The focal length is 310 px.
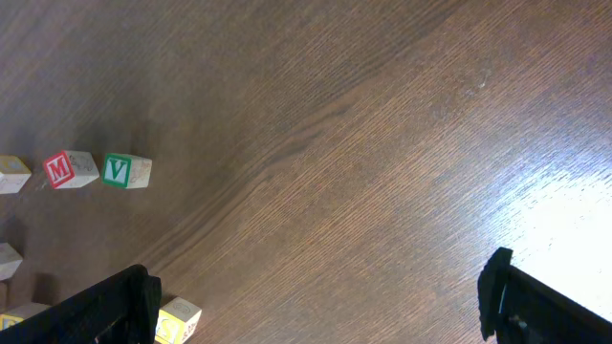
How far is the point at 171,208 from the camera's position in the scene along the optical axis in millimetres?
320

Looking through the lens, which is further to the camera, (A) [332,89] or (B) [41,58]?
(B) [41,58]

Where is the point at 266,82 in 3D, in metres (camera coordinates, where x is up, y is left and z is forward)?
(0.086, 0.036, 0.302)

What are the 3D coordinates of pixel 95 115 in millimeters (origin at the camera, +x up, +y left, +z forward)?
(61, 228, 337)

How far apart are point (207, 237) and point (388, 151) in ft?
0.641

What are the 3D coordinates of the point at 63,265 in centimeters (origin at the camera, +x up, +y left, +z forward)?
(-10.6, 27.0, 34.6)

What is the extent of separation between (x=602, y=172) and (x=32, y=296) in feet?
1.907

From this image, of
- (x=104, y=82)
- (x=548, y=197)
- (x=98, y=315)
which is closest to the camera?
(x=98, y=315)

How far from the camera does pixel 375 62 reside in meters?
0.282

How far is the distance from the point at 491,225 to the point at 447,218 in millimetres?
36

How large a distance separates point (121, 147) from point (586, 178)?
43.5 cm

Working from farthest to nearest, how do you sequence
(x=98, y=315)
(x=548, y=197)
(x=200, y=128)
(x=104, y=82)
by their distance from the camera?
(x=104, y=82) > (x=200, y=128) > (x=548, y=197) > (x=98, y=315)

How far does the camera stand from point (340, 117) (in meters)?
0.288

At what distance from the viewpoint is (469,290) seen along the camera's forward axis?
0.879 ft

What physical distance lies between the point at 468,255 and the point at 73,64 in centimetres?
45.0

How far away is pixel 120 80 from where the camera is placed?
13.04 inches

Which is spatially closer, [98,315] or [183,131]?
[98,315]

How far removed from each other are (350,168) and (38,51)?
1.236 feet

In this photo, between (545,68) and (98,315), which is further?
(545,68)

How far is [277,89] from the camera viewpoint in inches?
11.78

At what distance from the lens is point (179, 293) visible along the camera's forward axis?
319mm

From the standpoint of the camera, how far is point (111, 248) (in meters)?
0.334

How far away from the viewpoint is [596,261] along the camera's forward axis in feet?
0.820
